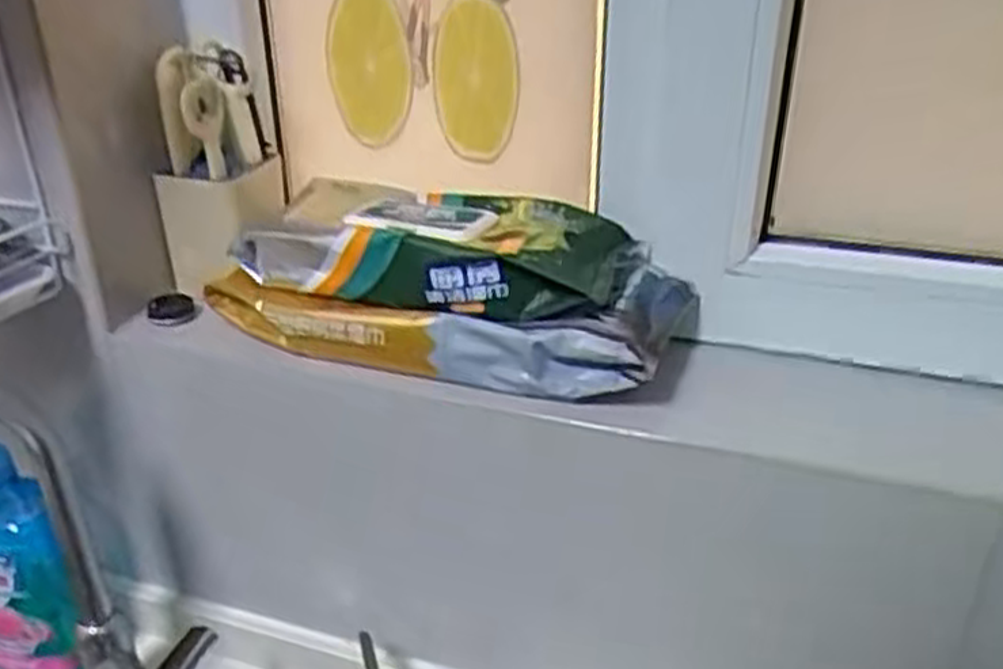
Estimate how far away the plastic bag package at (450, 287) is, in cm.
69.1
